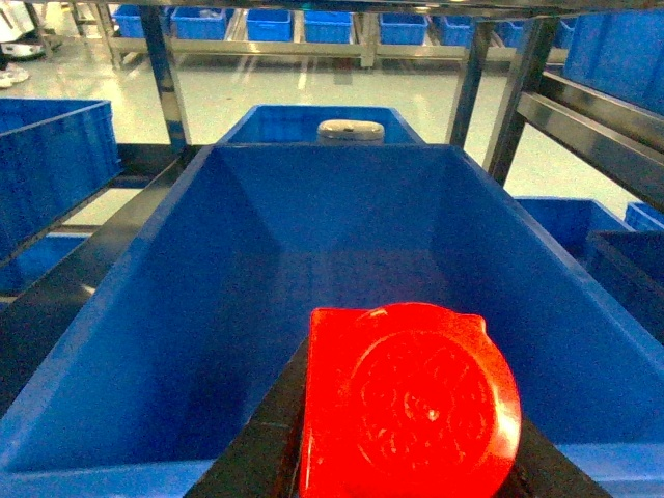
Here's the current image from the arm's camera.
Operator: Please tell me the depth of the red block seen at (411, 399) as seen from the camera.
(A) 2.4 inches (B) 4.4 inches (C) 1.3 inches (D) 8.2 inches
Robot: A
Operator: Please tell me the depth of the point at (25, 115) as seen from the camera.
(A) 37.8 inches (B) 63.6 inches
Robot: A
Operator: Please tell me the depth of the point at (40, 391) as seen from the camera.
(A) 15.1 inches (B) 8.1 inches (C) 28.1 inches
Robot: B
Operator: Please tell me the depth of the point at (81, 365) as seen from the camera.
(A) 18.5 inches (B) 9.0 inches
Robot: B
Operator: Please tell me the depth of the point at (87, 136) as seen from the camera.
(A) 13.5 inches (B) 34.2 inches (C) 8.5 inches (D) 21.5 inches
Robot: B
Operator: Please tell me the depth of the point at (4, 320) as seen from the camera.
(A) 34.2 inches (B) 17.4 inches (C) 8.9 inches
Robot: B
